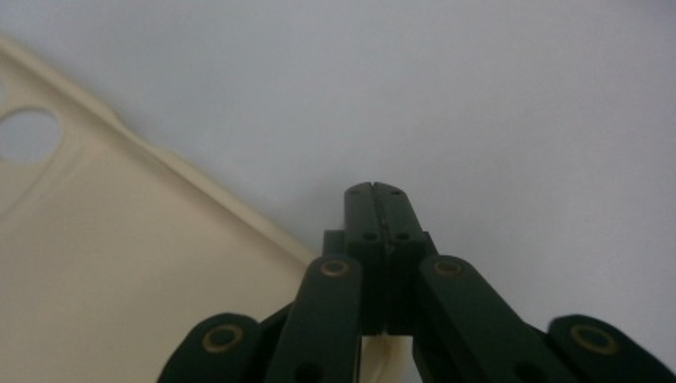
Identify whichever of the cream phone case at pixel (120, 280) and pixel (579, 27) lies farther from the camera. pixel (579, 27)
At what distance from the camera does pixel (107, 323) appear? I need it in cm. 8.1cm
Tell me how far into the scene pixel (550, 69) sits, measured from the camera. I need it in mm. 158mm
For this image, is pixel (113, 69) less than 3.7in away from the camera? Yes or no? no
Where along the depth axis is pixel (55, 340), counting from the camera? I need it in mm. 79mm
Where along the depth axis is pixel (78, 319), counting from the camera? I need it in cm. 8.0cm
